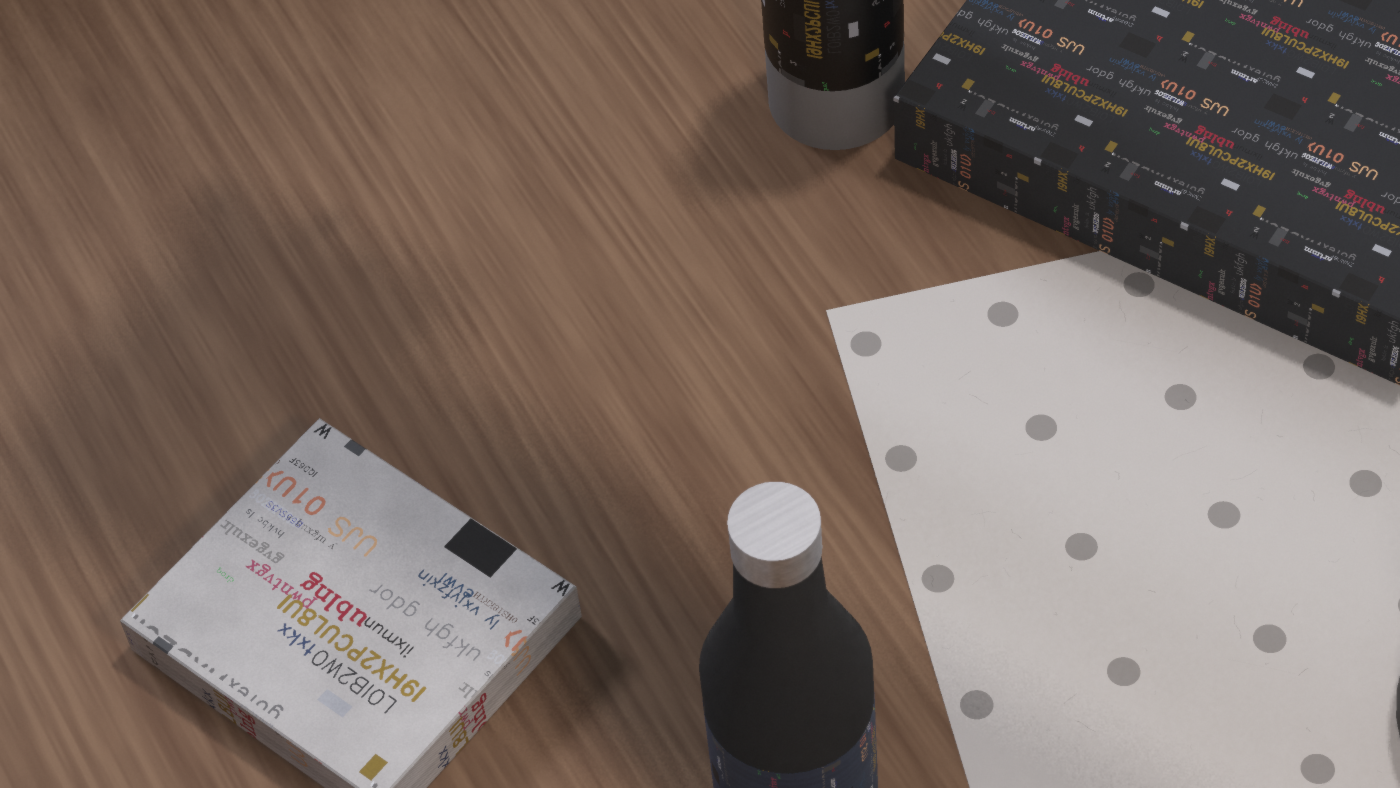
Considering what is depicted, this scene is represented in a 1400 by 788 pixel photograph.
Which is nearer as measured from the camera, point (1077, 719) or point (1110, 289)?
point (1077, 719)

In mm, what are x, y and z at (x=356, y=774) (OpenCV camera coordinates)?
(-130, 144, 1283)

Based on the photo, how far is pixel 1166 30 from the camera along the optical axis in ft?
4.72

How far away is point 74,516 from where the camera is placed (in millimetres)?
1386

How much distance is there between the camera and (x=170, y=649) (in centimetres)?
131.9

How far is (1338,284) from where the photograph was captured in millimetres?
1358

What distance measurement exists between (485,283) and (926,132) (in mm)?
197

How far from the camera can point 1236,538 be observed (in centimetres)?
134.5

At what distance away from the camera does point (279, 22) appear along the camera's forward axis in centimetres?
153.0

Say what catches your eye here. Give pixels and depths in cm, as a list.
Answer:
- box (352,618): 132.2 cm

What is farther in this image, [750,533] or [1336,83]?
[1336,83]

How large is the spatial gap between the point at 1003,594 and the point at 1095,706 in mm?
61

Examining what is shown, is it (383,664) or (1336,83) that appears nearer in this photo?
(383,664)

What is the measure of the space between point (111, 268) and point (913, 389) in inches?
13.79

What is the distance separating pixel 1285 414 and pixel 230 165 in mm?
469

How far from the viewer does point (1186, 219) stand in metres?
1.38

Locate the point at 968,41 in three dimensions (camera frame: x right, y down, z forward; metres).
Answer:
(0.114, -0.150, 1.441)

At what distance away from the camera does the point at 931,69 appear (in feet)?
4.70
